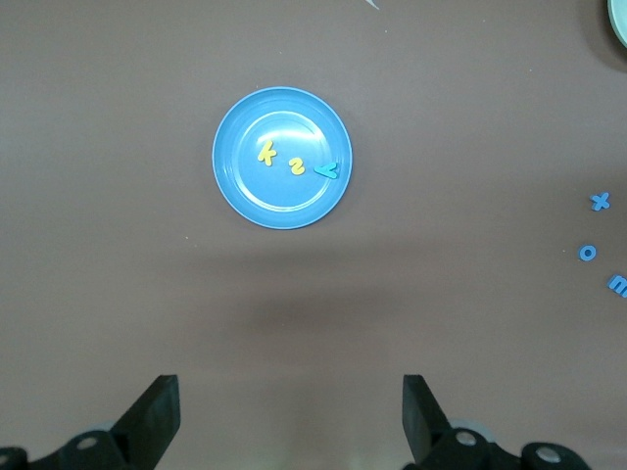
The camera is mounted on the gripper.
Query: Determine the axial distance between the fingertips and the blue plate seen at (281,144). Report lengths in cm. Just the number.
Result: 40.4
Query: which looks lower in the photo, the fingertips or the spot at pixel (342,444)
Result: the spot at pixel (342,444)
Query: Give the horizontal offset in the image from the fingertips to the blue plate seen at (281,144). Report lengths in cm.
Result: left by 4.1
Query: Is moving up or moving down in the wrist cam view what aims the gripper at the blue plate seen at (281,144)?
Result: up
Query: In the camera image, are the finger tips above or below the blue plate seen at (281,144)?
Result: below
